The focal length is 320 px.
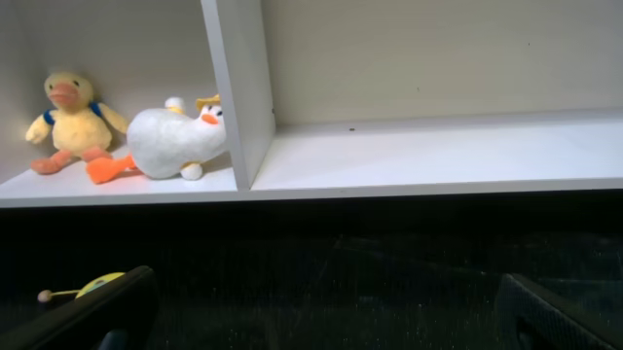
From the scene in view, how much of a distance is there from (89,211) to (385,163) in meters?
0.436

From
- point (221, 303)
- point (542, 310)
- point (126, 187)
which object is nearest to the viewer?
point (542, 310)

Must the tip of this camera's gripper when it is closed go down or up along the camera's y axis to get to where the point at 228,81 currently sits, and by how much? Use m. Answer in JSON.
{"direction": "up", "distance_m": 0.113}

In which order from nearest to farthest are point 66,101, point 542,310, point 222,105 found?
point 542,310
point 222,105
point 66,101

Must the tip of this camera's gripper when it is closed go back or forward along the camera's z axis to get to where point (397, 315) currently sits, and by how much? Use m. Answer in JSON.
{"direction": "forward", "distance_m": 0.183}

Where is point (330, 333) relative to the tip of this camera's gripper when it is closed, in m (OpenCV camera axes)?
(0.017, 0.103, 0.173)

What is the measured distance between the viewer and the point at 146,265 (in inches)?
14.33

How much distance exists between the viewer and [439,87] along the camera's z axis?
46.2 cm

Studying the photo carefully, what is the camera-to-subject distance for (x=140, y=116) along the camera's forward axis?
1.126 feet

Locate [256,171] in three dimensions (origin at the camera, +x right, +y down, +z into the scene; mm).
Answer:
(-58, -7, 345)

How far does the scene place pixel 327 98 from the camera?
18.58 inches

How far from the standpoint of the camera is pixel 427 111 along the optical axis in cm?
48.0

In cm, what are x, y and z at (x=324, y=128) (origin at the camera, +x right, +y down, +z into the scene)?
(2.1, -7.1, 46.4)

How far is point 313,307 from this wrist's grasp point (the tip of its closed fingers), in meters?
0.217

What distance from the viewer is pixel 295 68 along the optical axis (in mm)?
450

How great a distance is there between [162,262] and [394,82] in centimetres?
38.8

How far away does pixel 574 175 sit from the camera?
0.306 m

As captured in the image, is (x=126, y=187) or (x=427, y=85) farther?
(x=427, y=85)

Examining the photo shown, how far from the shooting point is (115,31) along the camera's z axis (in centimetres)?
41.8

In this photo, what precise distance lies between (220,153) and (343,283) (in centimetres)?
18.9

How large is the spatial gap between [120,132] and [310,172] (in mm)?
303

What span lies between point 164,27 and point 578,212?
1.864 ft

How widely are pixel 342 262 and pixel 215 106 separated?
0.707 feet

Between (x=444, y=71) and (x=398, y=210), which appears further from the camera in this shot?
(x=444, y=71)

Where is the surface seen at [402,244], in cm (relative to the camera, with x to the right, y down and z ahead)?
(10.5, 7.5, 36.0)

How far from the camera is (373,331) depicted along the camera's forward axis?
0.889 feet

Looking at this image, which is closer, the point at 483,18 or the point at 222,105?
the point at 222,105
